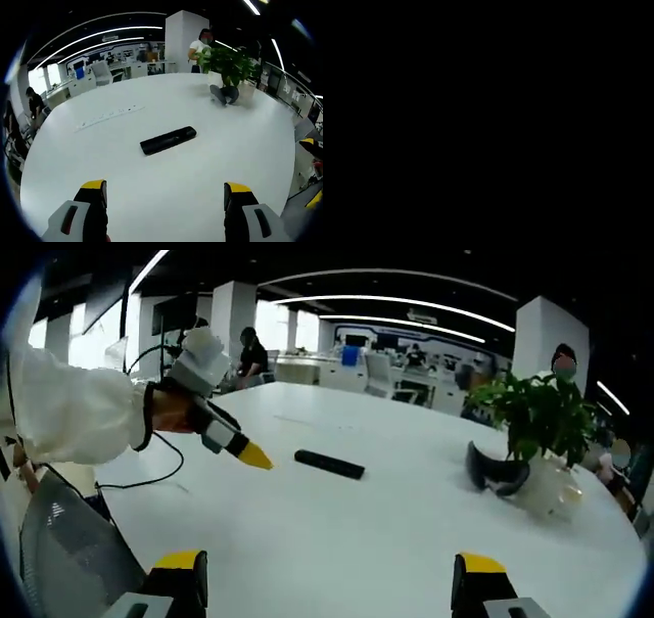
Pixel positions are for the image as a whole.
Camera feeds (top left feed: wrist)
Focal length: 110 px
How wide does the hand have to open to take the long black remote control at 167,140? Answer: 3.9 cm
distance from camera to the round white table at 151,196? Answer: 16.8 cm
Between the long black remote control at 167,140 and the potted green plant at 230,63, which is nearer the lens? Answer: the long black remote control
